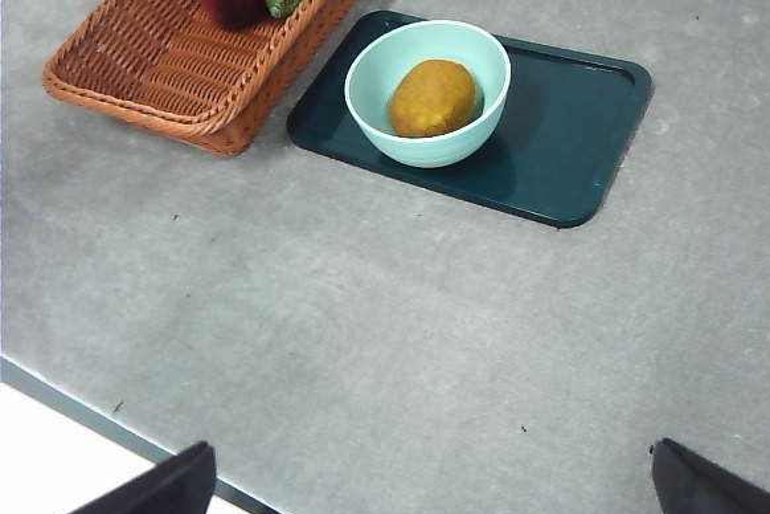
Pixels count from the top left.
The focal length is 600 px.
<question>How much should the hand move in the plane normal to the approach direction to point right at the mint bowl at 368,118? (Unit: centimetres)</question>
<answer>The gripper should go 4.9 centimetres to the left and 4.8 centimetres up.</answer>
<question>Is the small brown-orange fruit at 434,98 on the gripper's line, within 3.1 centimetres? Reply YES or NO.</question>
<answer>NO.</answer>
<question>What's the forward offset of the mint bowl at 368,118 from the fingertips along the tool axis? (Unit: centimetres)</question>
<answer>Something like 36.2 centimetres.</answer>
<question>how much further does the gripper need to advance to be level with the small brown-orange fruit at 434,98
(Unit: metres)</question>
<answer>0.357 metres in the pointing direction.</answer>
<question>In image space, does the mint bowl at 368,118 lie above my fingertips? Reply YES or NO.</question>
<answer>YES.</answer>
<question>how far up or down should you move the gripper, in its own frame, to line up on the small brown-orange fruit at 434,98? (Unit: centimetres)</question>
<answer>Move the gripper 6.2 centimetres up.</answer>
